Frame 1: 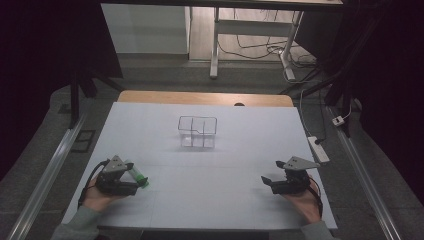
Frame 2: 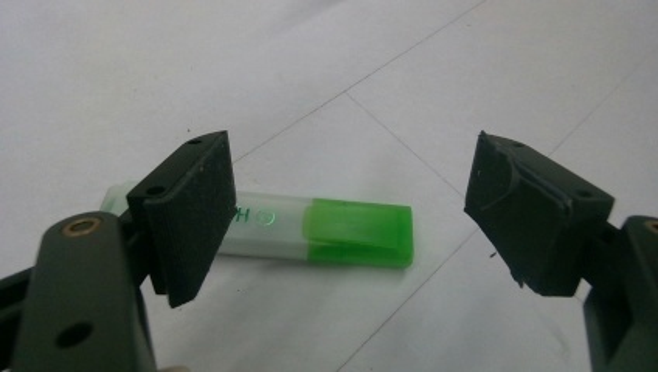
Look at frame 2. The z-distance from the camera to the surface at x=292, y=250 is 12.8 cm.
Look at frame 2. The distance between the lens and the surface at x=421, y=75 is 18.4 cm.
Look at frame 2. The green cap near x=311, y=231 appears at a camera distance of 12.9 cm.
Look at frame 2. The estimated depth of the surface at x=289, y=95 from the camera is 17.4 cm.
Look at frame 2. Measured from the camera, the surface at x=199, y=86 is 17.4 cm away.
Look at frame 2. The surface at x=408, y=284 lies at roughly 13.0 cm from the camera.
